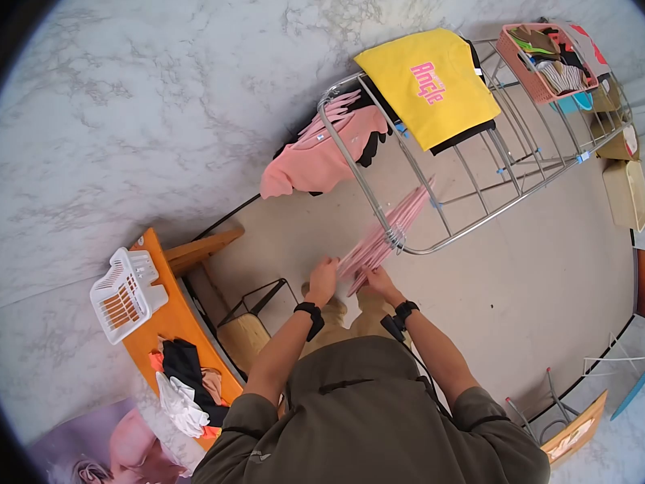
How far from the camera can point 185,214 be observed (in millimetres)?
1001

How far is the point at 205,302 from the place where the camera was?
1407 millimetres

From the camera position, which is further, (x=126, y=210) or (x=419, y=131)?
(x=126, y=210)

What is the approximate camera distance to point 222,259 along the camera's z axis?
1417mm

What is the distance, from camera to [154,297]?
722 millimetres

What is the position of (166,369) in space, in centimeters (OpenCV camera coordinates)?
(-60.4, 46.9, 70.8)

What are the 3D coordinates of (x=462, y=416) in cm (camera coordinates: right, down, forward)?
(18.1, 23.5, 23.1)

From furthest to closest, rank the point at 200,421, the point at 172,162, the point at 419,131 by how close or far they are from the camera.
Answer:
the point at 200,421
the point at 172,162
the point at 419,131

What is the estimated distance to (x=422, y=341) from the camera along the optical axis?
426 mm

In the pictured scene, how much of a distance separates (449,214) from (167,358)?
1504mm

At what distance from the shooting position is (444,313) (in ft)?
4.603

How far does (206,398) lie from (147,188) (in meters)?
0.749

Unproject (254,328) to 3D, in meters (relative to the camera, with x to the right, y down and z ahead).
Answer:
(-0.305, 0.374, 1.018)

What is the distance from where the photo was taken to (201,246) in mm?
1062

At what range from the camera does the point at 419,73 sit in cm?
44.3

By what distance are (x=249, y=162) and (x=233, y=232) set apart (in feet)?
1.855

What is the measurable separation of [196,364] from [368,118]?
103.9 centimetres

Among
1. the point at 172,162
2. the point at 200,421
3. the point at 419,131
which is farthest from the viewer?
the point at 200,421

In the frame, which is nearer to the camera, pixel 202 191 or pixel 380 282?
pixel 380 282

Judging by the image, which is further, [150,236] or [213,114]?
[150,236]

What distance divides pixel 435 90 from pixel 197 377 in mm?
1135

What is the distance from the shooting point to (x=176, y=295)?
722 millimetres

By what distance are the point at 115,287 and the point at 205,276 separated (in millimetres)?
583
